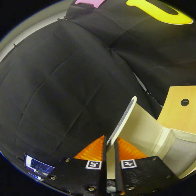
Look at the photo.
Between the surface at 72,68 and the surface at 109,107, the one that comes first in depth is the surface at 72,68.
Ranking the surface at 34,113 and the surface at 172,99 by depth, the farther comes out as the surface at 34,113.
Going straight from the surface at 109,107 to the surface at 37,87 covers 60.0 centimetres.
